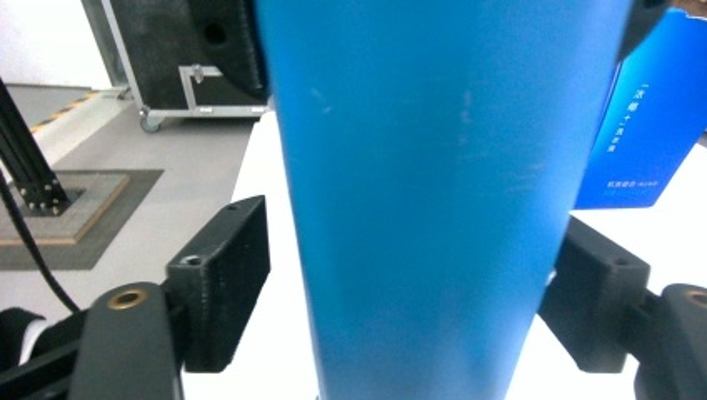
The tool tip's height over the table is 11.7 cm.
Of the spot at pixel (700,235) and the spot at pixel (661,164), the spot at pixel (661,164) is higher.
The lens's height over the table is 18.9 cm.
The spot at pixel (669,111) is 9.1 cm above the table.
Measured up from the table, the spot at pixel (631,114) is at 8.9 cm.
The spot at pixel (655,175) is 3.5 cm above the table.
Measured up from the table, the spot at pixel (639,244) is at 0.0 cm.
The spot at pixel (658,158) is 5.1 cm above the table.
